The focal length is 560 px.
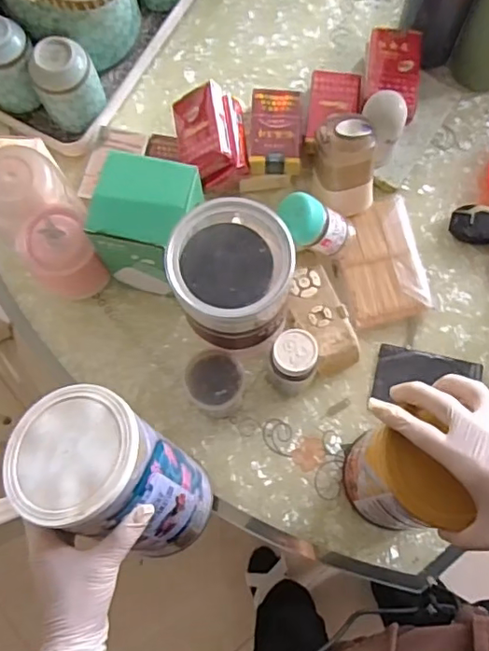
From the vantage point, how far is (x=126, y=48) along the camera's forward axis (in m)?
0.673

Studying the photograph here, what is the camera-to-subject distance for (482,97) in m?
0.666

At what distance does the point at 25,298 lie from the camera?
1.995ft

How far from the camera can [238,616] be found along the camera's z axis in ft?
3.806

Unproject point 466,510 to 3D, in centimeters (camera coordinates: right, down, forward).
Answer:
(15.3, 12.9, 37.1)

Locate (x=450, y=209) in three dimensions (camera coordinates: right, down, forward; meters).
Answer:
(0.225, -0.124, 0.624)

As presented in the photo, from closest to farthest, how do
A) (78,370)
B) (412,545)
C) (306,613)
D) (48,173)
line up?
1. (48,173)
2. (412,545)
3. (78,370)
4. (306,613)

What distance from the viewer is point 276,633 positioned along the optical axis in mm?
1036

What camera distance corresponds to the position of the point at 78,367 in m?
0.582

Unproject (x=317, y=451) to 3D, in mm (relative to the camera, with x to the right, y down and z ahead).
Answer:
(75, 131, 557)

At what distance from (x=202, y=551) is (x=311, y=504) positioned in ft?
2.431

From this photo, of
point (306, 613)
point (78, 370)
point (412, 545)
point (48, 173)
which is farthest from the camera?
point (306, 613)

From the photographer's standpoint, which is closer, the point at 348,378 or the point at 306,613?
the point at 348,378

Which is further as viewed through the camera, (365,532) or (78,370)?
(78,370)

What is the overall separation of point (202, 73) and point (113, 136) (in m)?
0.129

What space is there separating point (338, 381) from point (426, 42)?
384 mm

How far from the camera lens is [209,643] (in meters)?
1.126

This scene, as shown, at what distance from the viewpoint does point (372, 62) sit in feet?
2.024

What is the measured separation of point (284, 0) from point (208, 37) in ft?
0.337

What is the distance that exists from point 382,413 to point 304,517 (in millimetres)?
195

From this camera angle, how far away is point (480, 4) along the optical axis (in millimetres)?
592

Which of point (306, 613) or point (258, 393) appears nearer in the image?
point (258, 393)

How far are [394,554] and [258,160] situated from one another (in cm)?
41.9
